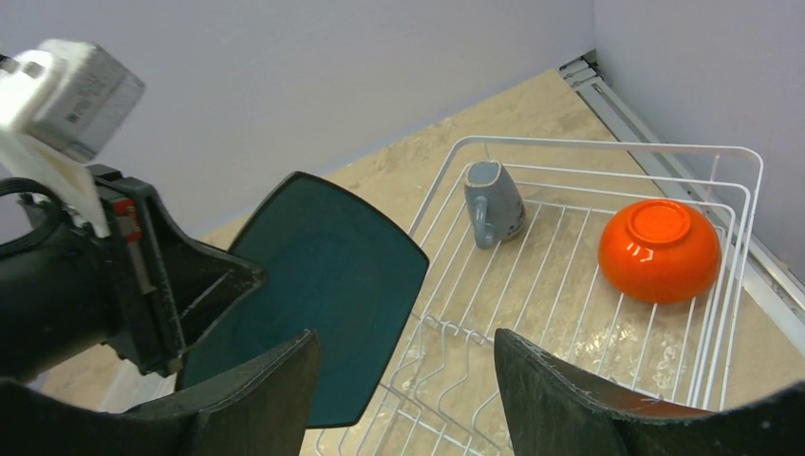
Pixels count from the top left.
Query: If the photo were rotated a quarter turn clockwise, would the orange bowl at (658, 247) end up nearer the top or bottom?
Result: bottom
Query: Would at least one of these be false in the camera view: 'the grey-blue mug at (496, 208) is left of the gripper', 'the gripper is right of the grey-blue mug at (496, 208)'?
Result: yes
